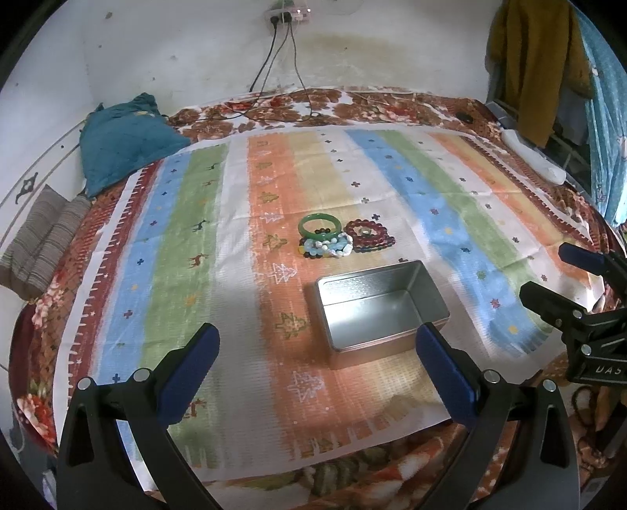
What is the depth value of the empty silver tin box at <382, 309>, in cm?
31.7 centimetres
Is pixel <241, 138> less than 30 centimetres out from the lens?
no
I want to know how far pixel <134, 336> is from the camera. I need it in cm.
27.2 centimetres
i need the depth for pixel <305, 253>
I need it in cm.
38.2 centimetres
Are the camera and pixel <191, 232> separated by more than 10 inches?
yes
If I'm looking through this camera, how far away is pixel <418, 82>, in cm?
91.4 centimetres
